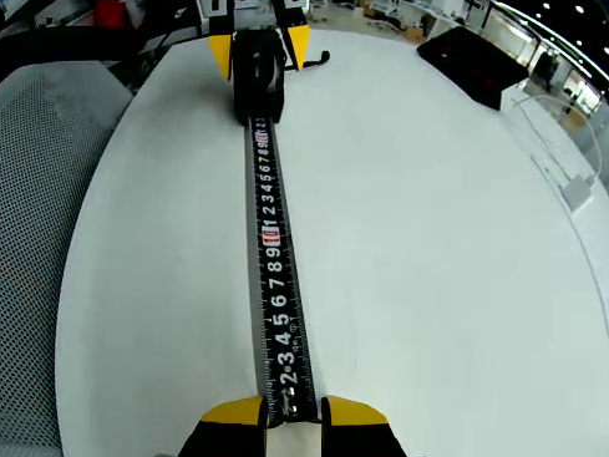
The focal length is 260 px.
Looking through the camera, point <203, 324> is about 13.3 cm away.
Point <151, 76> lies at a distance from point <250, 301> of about 40.6 cm.
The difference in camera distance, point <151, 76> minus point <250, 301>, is 18.1 cm.
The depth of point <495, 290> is 15.7 cm.
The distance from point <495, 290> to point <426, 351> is 8.0 cm.
